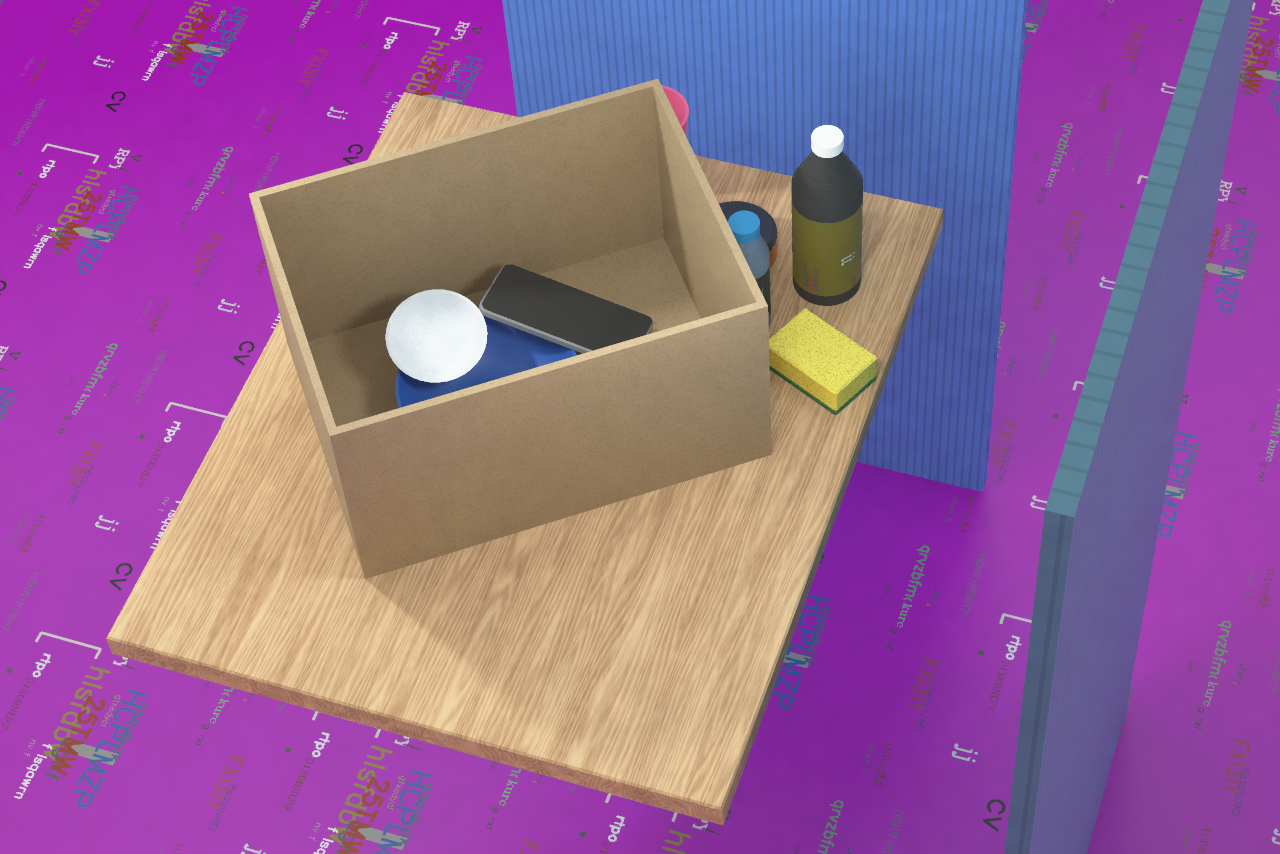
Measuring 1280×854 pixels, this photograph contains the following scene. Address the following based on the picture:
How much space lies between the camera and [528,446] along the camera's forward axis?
2350 mm

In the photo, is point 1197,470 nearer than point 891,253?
No

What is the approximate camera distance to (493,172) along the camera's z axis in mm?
2497

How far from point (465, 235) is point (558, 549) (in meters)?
0.336

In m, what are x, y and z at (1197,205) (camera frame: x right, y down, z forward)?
(0.476, -0.189, 2.241)

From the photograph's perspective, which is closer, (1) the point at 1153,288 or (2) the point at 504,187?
(1) the point at 1153,288

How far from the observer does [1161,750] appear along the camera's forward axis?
3255mm

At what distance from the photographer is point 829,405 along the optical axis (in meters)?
2.502

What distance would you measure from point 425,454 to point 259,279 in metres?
1.554

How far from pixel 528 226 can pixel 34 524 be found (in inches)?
49.67

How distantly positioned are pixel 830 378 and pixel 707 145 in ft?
2.374

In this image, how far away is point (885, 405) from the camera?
3.428 metres

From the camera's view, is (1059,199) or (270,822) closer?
(270,822)

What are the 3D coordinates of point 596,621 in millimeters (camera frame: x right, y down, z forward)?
(-39, 176, 2381)

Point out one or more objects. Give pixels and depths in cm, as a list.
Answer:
- bowl (436, 335): 252.1 cm
- sponge (821, 361): 250.3 cm

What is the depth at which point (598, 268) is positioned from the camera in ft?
8.633

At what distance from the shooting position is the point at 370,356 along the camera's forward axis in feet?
8.461

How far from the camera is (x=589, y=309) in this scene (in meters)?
2.538
